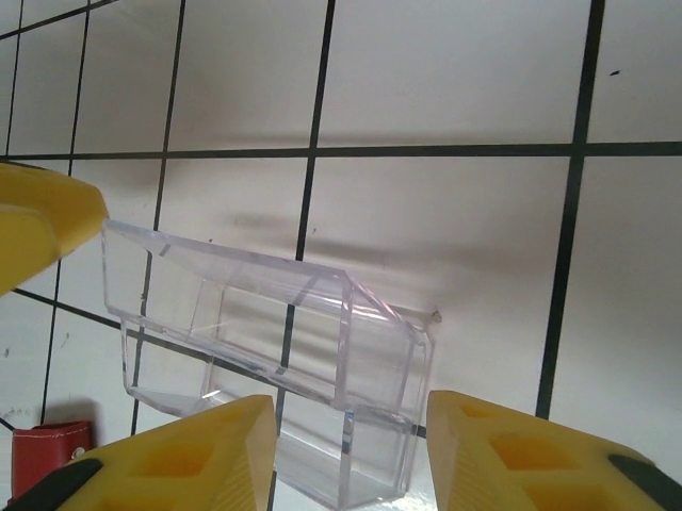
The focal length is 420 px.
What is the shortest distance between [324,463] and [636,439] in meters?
0.108

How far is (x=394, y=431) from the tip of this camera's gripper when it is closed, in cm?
6.3

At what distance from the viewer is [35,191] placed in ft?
0.485

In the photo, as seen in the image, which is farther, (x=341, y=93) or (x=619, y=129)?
(x=341, y=93)

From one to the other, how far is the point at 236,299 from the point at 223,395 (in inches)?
1.81

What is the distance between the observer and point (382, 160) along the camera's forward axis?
0.162 m

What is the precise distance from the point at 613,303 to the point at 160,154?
0.222m

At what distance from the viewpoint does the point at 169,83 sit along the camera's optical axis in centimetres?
23.0

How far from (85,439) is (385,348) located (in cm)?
20.7

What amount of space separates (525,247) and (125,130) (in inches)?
9.18

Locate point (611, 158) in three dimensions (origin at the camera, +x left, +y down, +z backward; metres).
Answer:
(-0.080, -0.030, -0.123)

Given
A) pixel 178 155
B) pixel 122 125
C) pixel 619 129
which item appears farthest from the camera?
pixel 122 125

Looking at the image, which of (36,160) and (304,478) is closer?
(304,478)

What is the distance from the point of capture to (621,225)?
0.121 m

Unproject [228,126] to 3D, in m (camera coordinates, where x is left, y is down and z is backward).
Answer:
(0.055, -0.066, -0.205)

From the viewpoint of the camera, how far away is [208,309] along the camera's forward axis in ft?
0.672

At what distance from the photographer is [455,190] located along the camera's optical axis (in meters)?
0.146

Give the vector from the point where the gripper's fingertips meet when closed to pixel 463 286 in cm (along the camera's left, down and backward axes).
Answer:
(-4.0, -2.5, -5.0)

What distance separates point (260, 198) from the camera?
0.192m

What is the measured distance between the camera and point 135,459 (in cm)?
6.5

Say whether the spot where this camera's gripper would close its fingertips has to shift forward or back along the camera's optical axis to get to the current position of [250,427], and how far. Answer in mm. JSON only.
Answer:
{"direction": "back", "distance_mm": 19}

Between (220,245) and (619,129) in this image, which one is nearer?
(619,129)

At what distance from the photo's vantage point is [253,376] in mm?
189

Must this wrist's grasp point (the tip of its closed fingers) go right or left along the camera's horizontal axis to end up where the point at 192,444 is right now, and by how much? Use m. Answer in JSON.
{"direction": "left", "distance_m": 0.027}

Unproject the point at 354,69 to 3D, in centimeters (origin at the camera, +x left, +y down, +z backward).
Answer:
(-0.6, -7.7, -17.0)

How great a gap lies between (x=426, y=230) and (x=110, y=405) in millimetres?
214

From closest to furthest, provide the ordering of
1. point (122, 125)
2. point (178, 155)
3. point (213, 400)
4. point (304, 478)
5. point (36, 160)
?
1. point (304, 478)
2. point (213, 400)
3. point (178, 155)
4. point (122, 125)
5. point (36, 160)
